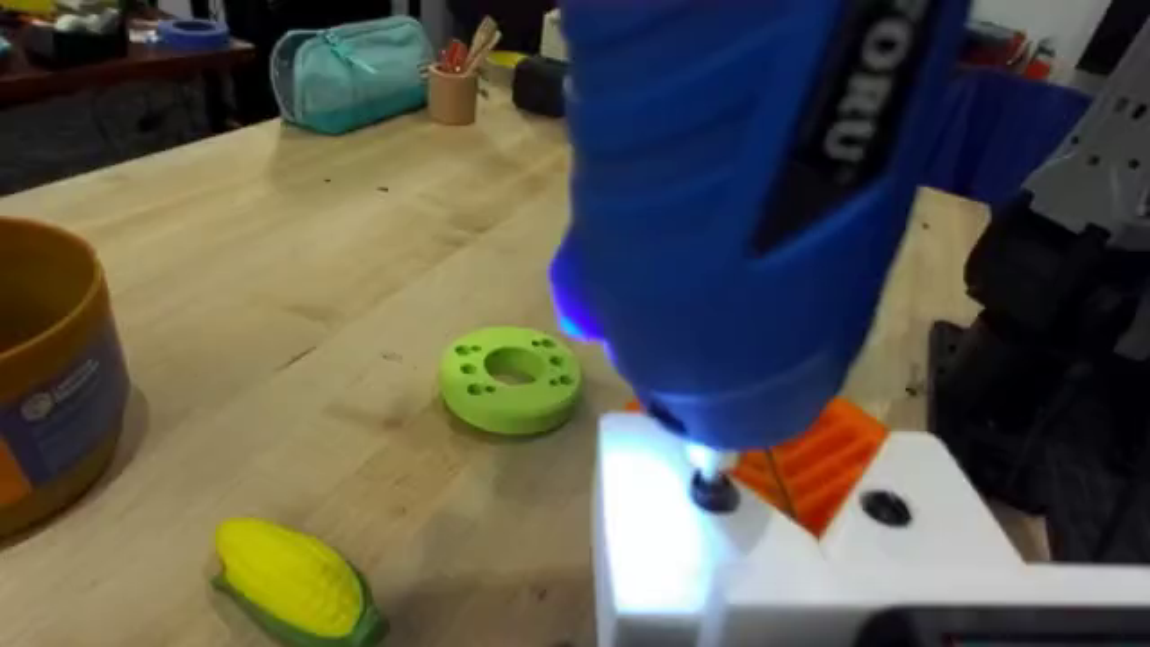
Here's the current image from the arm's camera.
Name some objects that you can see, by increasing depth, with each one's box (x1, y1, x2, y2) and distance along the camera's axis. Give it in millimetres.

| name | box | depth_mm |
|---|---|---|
| blue electric screwdriver | [552, 0, 969, 456] | 61 |
| yellow toy corn | [214, 518, 386, 647] | 260 |
| brown plastic tub | [0, 217, 129, 537] | 274 |
| green round disc | [440, 327, 582, 435] | 390 |
| teal pencil case | [270, 16, 433, 135] | 703 |
| wooden cup | [428, 65, 478, 126] | 778 |
| blue tape roll | [156, 20, 230, 50] | 1607 |

